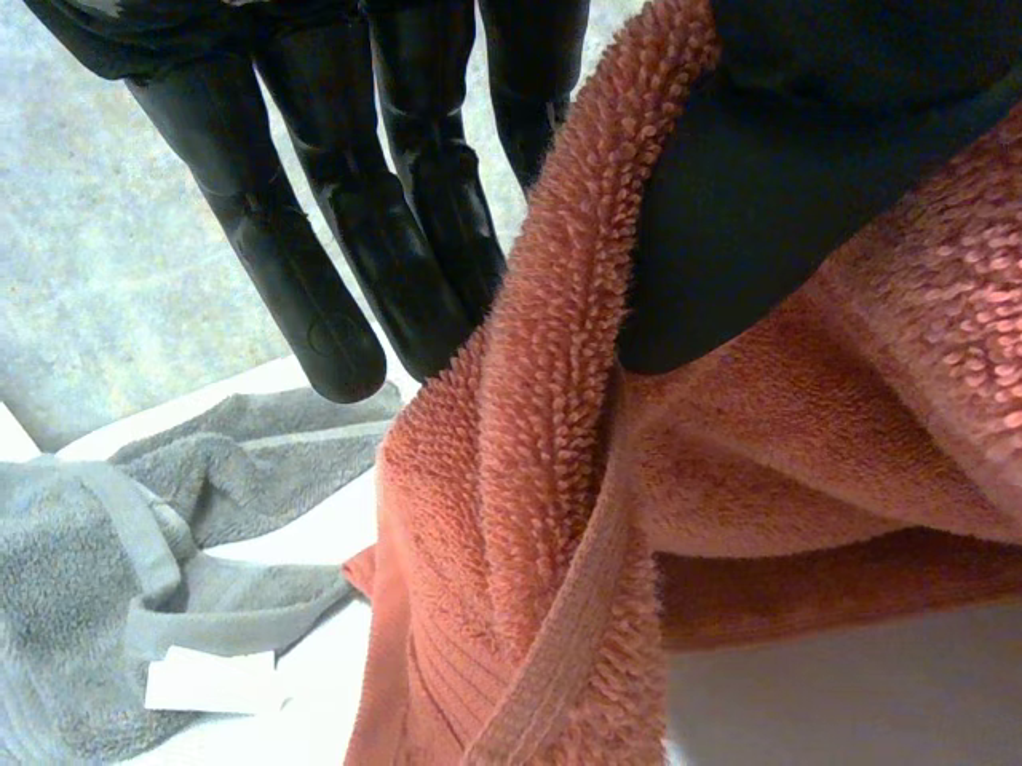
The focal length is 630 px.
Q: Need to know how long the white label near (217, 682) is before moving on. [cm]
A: ~4.8cm
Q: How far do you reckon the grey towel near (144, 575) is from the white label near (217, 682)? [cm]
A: ~10.8cm
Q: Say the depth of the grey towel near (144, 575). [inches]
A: ~12.2in
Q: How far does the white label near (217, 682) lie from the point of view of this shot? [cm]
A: ~23.2cm
